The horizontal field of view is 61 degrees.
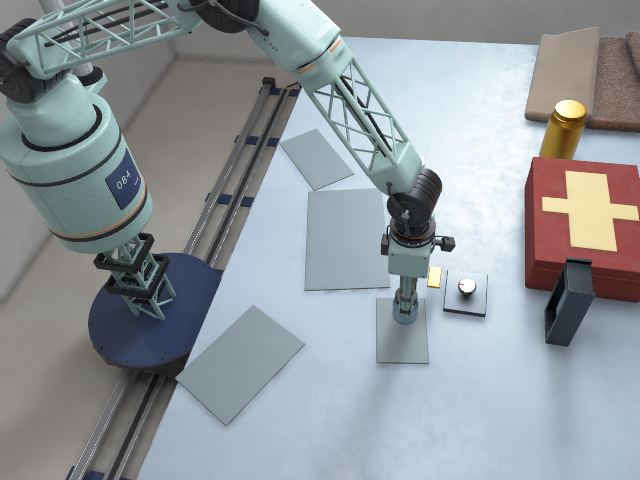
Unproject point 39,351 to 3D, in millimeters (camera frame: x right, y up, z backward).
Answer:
(-1135, -451, -2194)

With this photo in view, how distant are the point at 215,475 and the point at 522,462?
623 mm

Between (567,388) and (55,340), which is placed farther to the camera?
(55,340)

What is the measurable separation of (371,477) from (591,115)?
126.6 centimetres

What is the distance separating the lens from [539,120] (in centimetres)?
172.9

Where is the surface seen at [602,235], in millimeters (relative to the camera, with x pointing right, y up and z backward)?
(665, 11, -1277)

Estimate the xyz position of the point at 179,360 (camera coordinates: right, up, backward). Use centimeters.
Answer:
(-47.8, -41.0, -184.5)

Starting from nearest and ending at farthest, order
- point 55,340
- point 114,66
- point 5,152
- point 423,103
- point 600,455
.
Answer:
point 600,455, point 5,152, point 423,103, point 55,340, point 114,66

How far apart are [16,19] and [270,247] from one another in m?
1.657

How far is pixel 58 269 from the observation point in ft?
8.091

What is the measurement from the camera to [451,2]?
2.880 metres

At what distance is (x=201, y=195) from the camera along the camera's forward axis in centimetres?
269.8

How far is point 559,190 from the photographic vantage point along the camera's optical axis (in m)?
1.385

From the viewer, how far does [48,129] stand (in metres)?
1.249

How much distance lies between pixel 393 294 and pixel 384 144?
0.559 meters

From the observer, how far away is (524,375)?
120.2cm

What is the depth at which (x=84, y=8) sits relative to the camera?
1010mm

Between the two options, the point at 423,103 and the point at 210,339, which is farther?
the point at 423,103

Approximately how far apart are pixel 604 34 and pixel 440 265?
215.6 cm

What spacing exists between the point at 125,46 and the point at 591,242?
1.085 metres

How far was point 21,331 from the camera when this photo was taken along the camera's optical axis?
2.264m

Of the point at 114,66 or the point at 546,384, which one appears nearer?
the point at 546,384

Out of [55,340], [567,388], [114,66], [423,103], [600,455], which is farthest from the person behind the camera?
[114,66]
